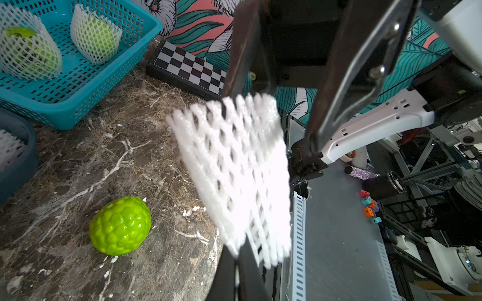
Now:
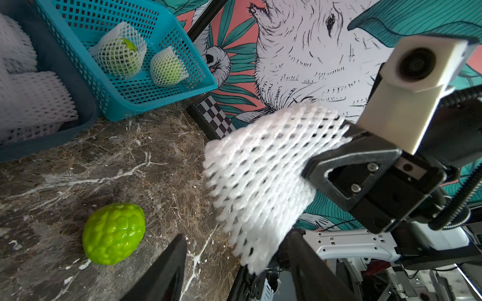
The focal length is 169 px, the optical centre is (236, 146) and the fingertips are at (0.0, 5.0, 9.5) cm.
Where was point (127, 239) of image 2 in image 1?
[130, 229]
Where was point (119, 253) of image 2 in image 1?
[131, 242]
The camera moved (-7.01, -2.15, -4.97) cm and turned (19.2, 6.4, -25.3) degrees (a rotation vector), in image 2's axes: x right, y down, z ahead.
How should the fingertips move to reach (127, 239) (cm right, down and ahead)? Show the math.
Match in image 1: (130, 229)
Lens distortion: small
With the camera's turn undone = (130, 229) rotated by (-19.2, -6.4, 25.3) degrees = (25, 244)
Parallax in x = 25 − 127 = -102 px
Pixels from centre = 25 − 236 = -211 px
Depth = (focal length × move right − pixels from centre × move ahead) ÷ parallax = (169 × (-7.01) − (-211) × (-4.97)) ÷ (-102) = (-1184.69 − 1048.67) ÷ (-102) = -2233.36 ÷ (-102) = 21.9 cm
Right of the camera ≈ -14.1 cm
Down from the camera ≈ 11.3 cm
Offset = (right, down, depth) − fingertips = (-14.1, 11.3, 21.9) − (0.0, 5.0, 9.5) = (-14.1, 6.3, 12.4) cm
Between the fingers? no
